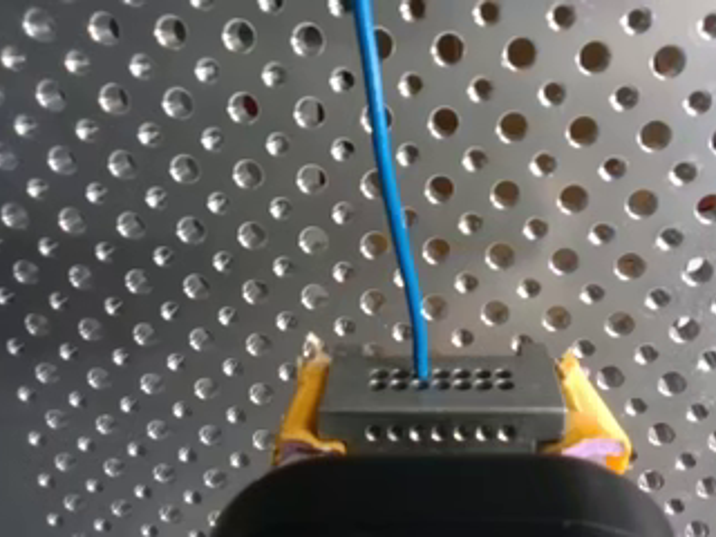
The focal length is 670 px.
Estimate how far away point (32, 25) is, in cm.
19.9
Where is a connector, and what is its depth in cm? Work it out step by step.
Position in the image: (446, 419)
Edges: (320, 405), (562, 400)
Size in the image = √((562 − 320)² + (405 − 400)²) = 242 px
True size ≈ 3.9 cm
Distance = focal length × true size / size in the image = 670 × 3.9 / 242 = 10.8 cm
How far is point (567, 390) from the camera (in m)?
0.120
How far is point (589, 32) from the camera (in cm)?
18.5
